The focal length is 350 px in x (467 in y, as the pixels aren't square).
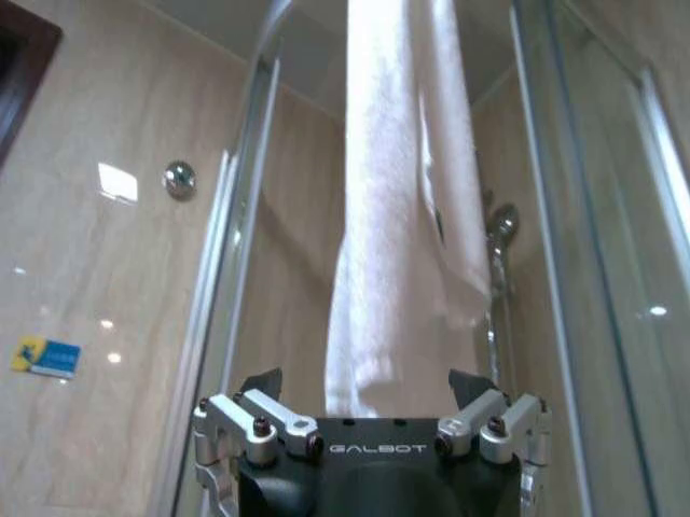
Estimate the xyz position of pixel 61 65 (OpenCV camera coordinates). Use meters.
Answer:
(-0.878, -0.459, 1.061)

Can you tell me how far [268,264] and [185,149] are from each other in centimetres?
41.4

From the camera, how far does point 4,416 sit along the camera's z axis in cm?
78.8

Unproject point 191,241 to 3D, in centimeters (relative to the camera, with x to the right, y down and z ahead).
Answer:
(-49.4, -5.6, 109.1)

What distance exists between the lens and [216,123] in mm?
1245

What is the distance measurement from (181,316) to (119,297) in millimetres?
163

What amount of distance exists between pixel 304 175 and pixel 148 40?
0.643 metres

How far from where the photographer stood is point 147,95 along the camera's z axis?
1158 mm

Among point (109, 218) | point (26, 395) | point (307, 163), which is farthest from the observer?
point (307, 163)

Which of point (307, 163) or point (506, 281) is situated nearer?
point (506, 281)

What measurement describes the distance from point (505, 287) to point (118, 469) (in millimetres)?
1107

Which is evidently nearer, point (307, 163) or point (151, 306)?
point (151, 306)

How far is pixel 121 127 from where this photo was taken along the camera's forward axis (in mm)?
1089

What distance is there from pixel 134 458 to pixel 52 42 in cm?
96.4

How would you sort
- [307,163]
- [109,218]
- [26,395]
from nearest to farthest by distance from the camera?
[26,395] → [109,218] → [307,163]

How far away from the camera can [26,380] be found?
2.717 feet

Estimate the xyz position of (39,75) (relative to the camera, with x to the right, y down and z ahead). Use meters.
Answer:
(-0.907, -0.416, 1.018)

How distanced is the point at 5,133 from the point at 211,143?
52.6 cm

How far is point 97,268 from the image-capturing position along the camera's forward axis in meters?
0.956

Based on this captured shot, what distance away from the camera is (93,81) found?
108.8 centimetres

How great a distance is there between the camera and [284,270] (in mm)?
1141

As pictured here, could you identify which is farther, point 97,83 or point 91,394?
point 97,83

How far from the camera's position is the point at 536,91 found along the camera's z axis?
63.5 cm
